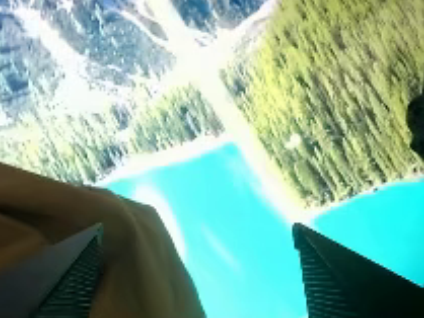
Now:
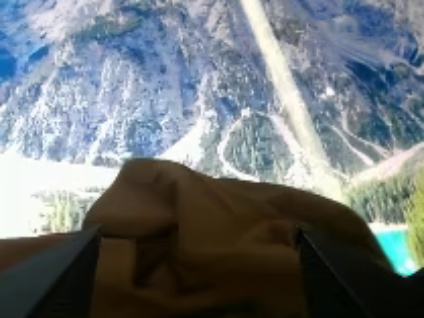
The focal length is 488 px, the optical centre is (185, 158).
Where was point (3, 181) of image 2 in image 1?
out of view
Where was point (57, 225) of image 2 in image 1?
out of view
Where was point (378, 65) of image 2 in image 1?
out of view
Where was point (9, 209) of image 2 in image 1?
out of view
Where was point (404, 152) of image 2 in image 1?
[232, 32]
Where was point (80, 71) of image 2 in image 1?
out of view
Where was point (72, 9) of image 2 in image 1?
out of view
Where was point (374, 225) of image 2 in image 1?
[197, 142]
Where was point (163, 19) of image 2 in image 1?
out of view
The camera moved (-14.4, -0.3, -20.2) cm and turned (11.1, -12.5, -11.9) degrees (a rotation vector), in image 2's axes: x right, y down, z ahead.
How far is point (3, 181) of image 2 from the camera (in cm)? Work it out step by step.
Match in image 1: out of view, so can't triangulate
Depth ≈ 48.5 cm
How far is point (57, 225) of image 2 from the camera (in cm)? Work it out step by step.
Match in image 1: out of view, so can't triangulate
Depth ≈ 48.4 cm
